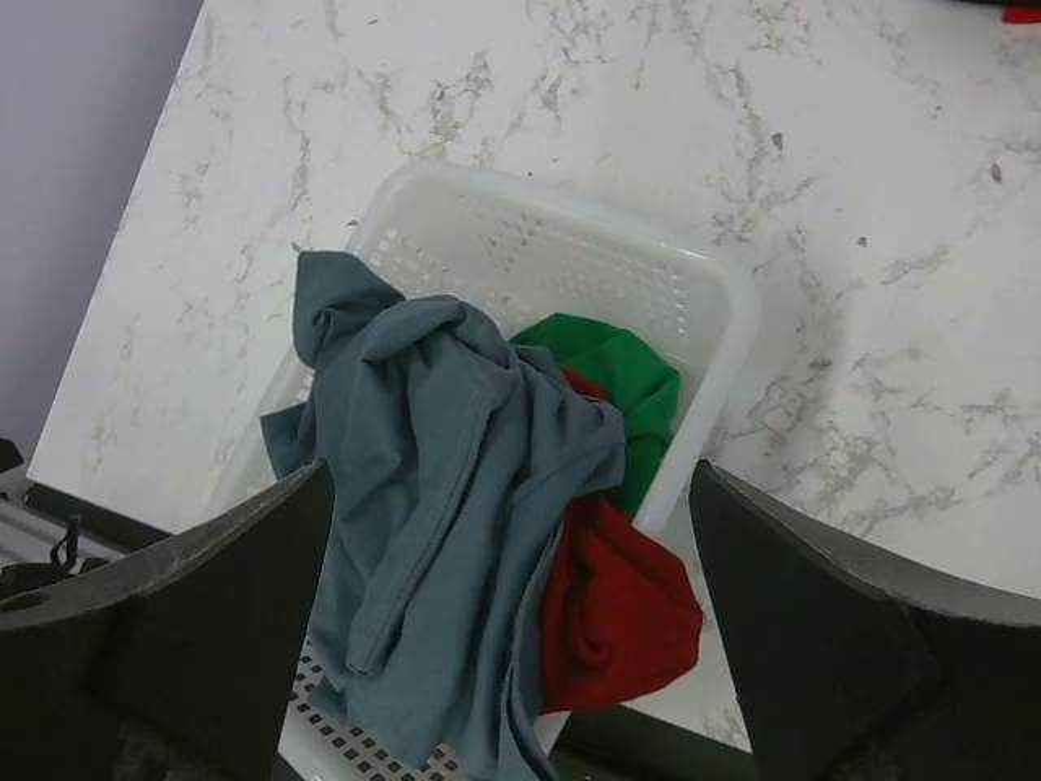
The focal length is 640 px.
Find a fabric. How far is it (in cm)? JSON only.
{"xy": [457, 440], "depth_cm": 31.5}
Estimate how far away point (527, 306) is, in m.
0.480
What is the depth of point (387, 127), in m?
0.588
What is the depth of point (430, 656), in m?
0.299
